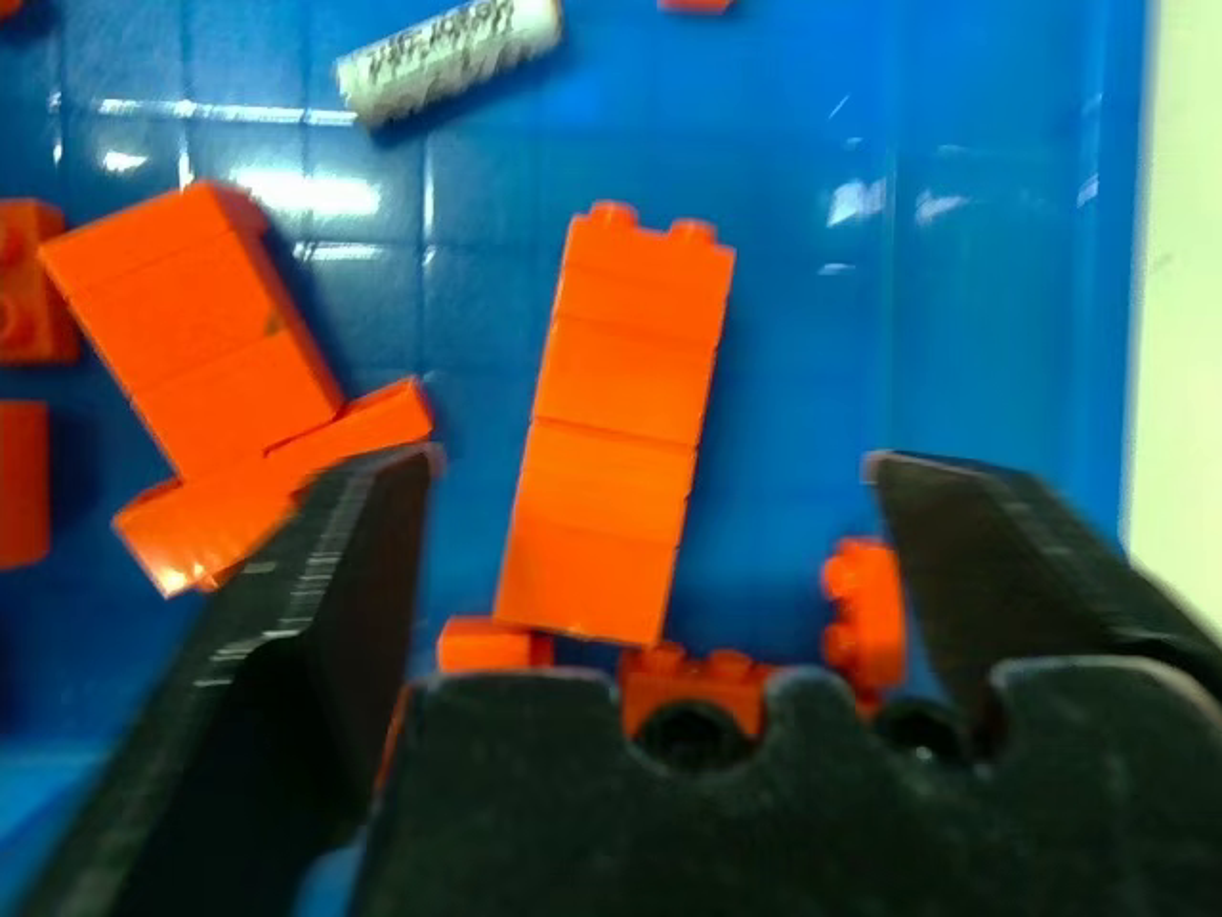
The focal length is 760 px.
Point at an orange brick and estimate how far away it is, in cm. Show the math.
Pixel: (35, 325)
Opposite edges: (40, 203), (40, 362)
Size in the image = 362 - 203 = 159 px
Actual size: about 2.9 cm
Distance = focal length * actual size / size in the image = 760 * 2.9 / 159 = 13.9 cm
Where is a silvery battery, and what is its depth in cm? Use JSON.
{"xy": [472, 42], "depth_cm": 14.1}
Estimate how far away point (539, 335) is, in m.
0.154
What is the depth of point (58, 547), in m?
0.139
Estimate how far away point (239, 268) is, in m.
0.130
